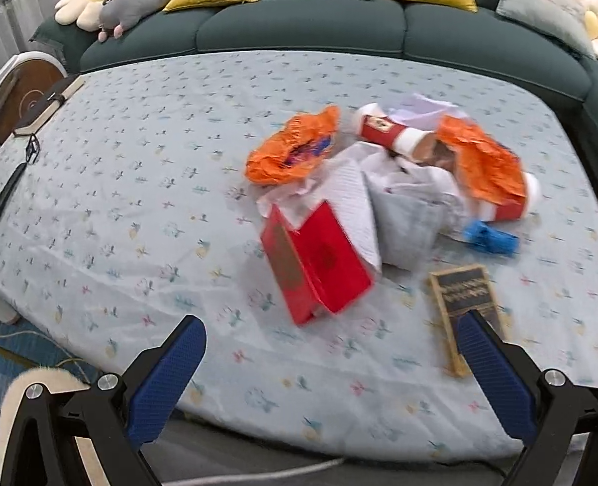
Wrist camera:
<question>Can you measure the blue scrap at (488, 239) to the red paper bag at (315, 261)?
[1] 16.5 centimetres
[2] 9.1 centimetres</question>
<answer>1</answer>
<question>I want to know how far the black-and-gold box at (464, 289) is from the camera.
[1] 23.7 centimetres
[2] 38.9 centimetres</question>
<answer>1</answer>
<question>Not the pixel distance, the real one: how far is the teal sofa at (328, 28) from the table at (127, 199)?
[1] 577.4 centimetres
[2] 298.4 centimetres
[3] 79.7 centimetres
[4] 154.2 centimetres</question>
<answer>3</answer>
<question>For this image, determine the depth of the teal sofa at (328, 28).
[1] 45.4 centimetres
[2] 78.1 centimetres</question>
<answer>2</answer>
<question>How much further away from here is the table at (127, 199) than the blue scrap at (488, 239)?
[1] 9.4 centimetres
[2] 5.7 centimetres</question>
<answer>1</answer>
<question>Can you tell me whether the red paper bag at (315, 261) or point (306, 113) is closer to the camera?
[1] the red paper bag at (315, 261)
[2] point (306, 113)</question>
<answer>1</answer>
